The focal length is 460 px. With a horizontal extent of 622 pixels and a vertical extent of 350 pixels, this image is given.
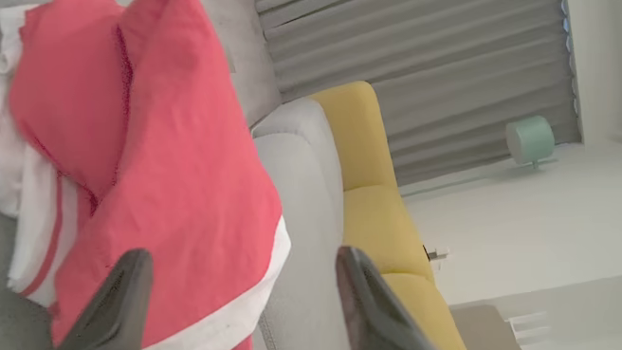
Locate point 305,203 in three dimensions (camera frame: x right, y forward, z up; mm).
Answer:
(-13, 1094, -68)

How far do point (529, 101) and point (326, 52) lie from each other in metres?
1.536

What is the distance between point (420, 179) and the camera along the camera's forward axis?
3.900 meters

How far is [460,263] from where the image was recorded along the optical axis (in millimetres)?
2354

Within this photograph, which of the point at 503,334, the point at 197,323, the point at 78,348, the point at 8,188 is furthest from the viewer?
the point at 503,334

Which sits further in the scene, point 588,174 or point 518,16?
point 518,16

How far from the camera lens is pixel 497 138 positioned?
3799mm

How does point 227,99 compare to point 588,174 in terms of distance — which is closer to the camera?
point 227,99

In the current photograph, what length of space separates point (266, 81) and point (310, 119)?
45.34 inches

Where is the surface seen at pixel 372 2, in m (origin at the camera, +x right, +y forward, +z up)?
(0.425, 3.582, 1.235)

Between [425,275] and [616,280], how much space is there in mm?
801

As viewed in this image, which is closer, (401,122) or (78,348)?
(78,348)

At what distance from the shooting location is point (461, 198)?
3.240 m

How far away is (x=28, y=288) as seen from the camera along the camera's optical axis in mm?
149

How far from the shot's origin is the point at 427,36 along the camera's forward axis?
3626 millimetres

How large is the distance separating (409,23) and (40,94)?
12.072 feet

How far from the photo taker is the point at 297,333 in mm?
700

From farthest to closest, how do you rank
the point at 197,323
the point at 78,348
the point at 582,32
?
1. the point at 582,32
2. the point at 197,323
3. the point at 78,348

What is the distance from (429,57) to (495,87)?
1.746 feet

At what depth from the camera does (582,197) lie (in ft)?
9.083

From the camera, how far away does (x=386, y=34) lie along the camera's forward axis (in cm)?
363.5

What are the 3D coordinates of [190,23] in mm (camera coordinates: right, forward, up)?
(-46, 180, 58)

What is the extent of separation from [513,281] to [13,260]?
7.222 feet
